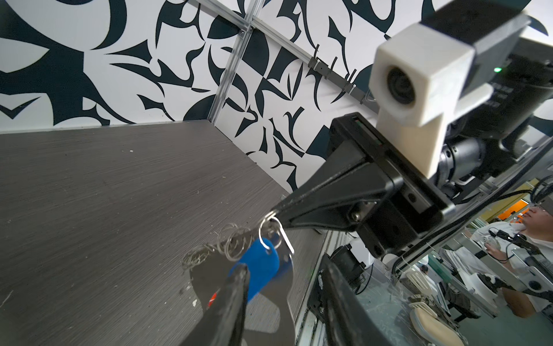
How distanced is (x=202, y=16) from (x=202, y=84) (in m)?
0.23

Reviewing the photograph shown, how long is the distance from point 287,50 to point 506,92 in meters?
0.75

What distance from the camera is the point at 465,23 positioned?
7.5cm

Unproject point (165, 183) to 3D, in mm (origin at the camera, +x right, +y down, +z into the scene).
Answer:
(-324, 46, 526)

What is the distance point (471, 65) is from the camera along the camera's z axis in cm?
7.4

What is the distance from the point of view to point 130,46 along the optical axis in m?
0.53

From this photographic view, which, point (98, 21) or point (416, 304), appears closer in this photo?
point (98, 21)

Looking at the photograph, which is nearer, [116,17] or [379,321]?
[116,17]

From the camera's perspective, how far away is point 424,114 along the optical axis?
85 mm

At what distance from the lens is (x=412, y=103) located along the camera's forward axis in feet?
0.29

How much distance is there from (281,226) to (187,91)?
807 mm

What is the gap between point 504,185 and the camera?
0.57 m

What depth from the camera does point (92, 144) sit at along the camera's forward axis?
49.6 cm

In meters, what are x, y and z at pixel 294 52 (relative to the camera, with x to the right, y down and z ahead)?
(0.040, -0.403, 0.738)

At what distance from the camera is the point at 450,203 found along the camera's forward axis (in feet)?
0.39

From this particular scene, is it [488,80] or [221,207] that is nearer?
[488,80]

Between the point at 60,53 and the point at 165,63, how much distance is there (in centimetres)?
24.4

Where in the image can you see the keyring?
(262, 266)
